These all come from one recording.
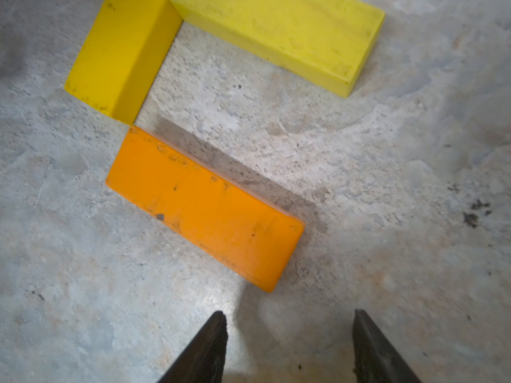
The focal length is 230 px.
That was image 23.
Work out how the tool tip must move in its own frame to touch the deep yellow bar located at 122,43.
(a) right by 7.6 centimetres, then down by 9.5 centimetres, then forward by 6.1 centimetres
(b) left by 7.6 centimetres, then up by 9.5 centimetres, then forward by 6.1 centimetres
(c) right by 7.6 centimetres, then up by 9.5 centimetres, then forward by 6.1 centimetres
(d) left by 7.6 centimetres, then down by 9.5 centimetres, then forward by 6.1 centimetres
b
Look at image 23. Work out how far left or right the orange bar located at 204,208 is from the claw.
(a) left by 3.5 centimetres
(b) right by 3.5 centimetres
a
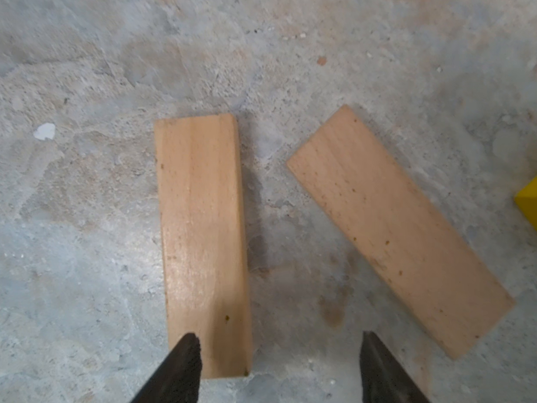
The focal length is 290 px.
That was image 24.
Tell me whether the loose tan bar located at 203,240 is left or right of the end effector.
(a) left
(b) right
a
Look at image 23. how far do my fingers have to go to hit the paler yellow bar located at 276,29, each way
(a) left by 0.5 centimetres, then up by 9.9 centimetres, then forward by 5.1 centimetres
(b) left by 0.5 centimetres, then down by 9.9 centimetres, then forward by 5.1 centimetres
a
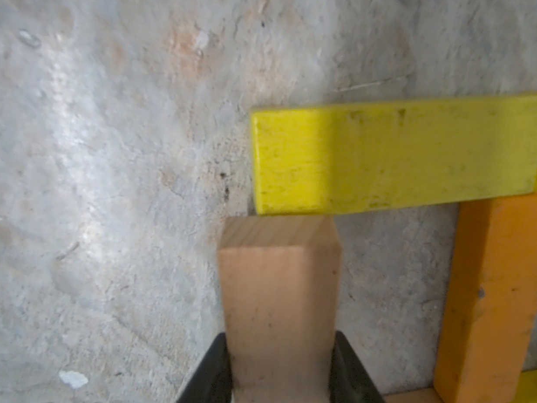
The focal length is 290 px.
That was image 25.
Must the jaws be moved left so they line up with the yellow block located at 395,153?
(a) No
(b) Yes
a
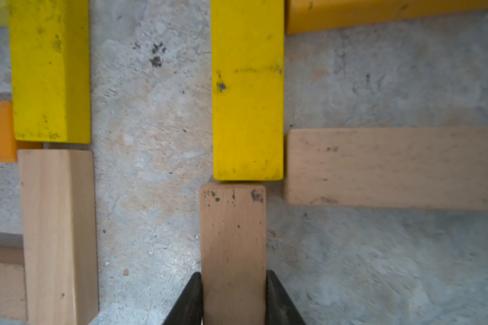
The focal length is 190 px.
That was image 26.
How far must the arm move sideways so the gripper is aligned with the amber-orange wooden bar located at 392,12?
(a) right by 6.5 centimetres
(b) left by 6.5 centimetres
a
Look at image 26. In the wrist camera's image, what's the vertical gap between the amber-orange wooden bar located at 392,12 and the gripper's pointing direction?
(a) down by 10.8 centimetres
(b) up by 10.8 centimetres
b
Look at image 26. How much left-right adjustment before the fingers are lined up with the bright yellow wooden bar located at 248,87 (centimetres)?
right by 0.6 centimetres
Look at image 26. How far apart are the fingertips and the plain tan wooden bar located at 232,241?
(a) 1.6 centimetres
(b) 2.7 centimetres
b
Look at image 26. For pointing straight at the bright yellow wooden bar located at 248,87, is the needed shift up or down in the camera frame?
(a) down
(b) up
b
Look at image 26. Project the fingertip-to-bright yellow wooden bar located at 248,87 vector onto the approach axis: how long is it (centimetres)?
2.2 centimetres
